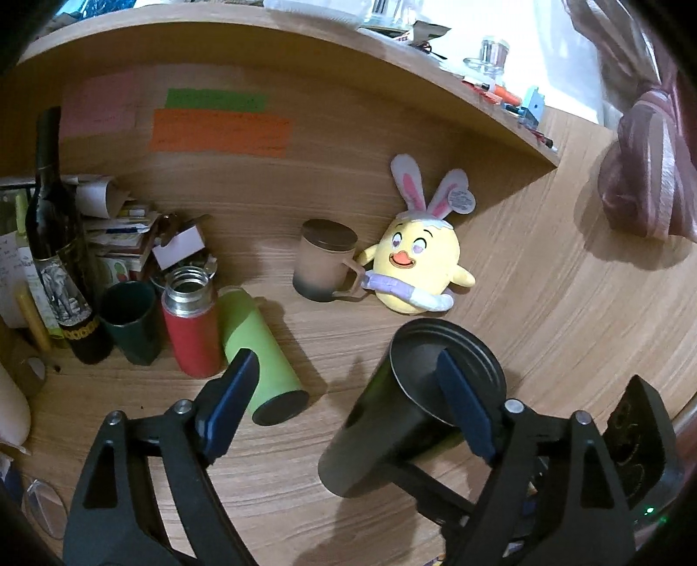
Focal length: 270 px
A grasp on the beige mug seen at (x=327, y=244) requires a jaw opening of about 10cm.
Depth-wise, of the dark green cup seen at (x=129, y=313) and the yellow plush chick seen at (x=414, y=260), the nearer is the dark green cup.
